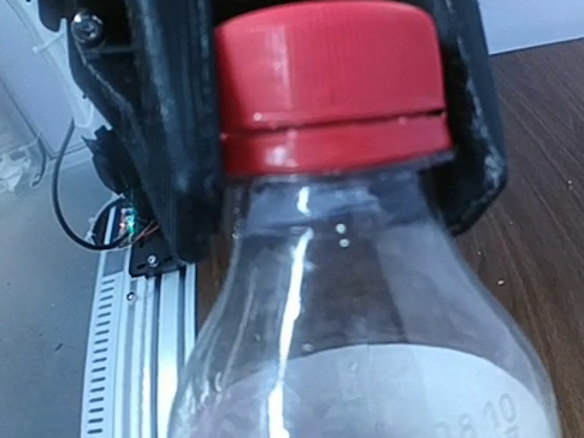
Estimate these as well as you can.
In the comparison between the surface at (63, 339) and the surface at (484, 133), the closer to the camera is the surface at (484, 133).
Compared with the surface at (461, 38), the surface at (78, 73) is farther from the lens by 0.032 m.
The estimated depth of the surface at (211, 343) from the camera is 0.063 m.
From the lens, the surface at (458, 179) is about 0.063 m away.
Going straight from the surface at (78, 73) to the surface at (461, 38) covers 0.076 m.
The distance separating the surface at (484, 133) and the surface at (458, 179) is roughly 0.007 m.
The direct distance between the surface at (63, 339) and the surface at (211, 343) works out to 0.504 m.
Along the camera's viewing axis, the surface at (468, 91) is 0.060 m out.
